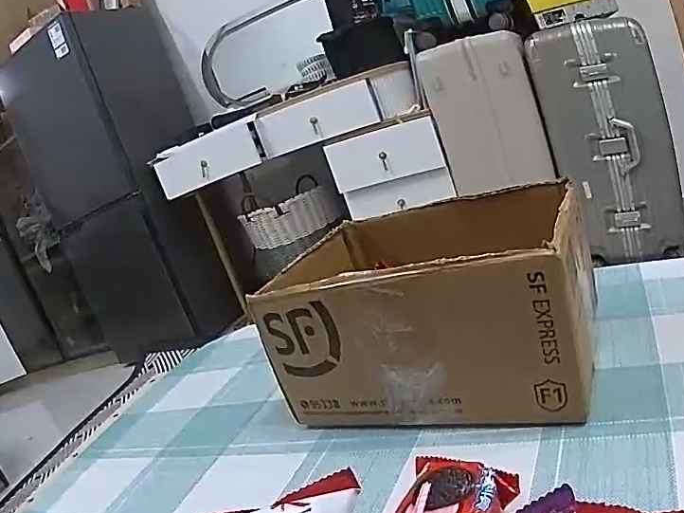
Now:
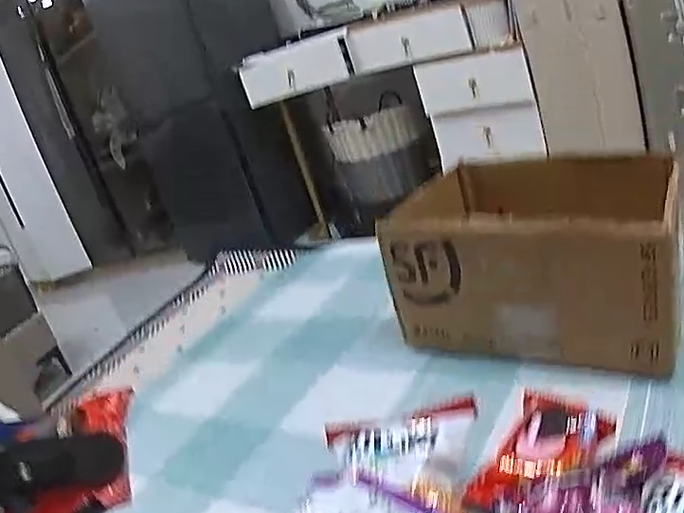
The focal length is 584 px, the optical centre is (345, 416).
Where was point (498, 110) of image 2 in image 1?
[411, 180]
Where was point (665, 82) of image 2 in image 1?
[575, 131]
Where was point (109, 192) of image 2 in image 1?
[37, 296]
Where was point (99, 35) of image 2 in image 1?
[19, 135]
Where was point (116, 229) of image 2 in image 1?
[46, 333]
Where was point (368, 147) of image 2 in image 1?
[285, 232]
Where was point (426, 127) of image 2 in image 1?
[341, 206]
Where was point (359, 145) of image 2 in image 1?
[276, 231]
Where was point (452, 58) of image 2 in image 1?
[361, 132]
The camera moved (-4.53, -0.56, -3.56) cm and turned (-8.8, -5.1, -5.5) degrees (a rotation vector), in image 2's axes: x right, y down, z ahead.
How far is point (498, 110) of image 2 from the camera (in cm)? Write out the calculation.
Match in image 1: (411, 180)
Lens distortion: too large to triangulate
Depth ~ 173.8 cm
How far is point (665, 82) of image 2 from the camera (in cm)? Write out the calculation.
Match in image 1: (575, 131)
Lens distortion: too large to triangulate
Depth ~ 136.3 cm
